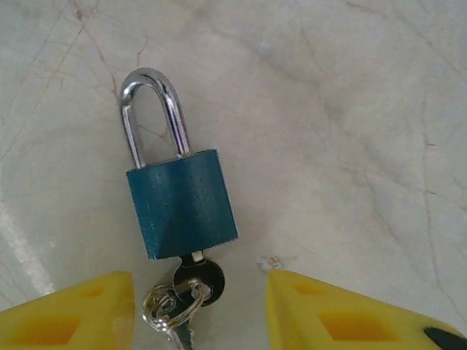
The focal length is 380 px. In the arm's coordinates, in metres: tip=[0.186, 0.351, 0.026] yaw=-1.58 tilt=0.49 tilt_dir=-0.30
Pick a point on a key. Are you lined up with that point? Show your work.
Key: pixel (197, 285)
Spot straight below the gripper: (193, 277)
Error right in the image ≈ 0.001 m
Error up in the image ≈ -0.002 m
Image right, in the arm's axes = (cos(yaw), sin(yaw)) = (cos(-1.58), sin(-1.58)) = (-0.009, -1.000)
Image up, in the arm's axes = (-sin(yaw), cos(yaw)) = (1.000, -0.009)
Move = error right · image right + error up · image up = 0.001 · (-0.009, -1.000) + (-0.002) · (1.000, -0.009) = (-0.002, -0.001) m
Target = tip + move = (0.186, 0.351) + (-0.002, -0.001) = (0.184, 0.350) m
Distance to move = √((-0.002)² + (-0.001)²) = 0.002 m
Lined up (within 0.02 m)? 0.002 < 0.02, so yes
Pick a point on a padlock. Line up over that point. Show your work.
Padlock: pixel (182, 204)
Spot straight below the gripper: (193, 277)
Error right in the image ≈ -0.003 m
Error up in the image ≈ 0.021 m
Image right, in the arm's axes = (cos(yaw), sin(yaw)) = (cos(-1.58), sin(-1.58)) = (-0.009, -1.000)
Image up, in the arm's axes = (-sin(yaw), cos(yaw)) = (1.000, -0.009)
Move = error right · image right + error up · image up = -0.003 · (-0.009, -1.000) + 0.021 · (1.000, -0.009) = (0.021, 0.003) m
Target = tip + move = (0.186, 0.351) + (0.021, 0.003) = (0.207, 0.354) m
Distance to move = √(0.021² + 0.003²) = 0.021 m
Already lined up (within 0.02 m)? 0.021 ≥ 0.02, so no
